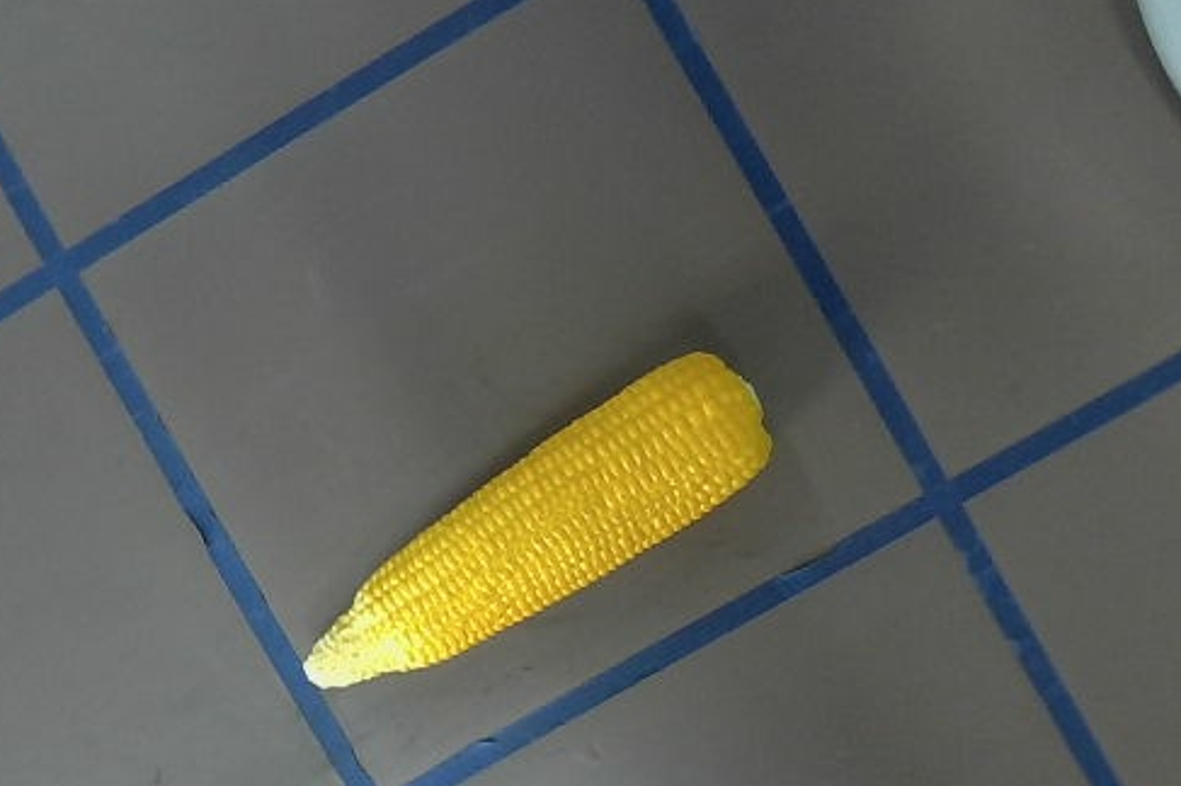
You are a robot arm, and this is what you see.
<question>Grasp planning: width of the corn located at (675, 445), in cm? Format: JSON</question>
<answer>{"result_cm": 4.6}</answer>
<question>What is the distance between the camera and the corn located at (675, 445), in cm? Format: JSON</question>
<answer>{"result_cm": 36.6}</answer>
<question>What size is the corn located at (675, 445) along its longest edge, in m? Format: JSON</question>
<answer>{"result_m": 0.179}</answer>
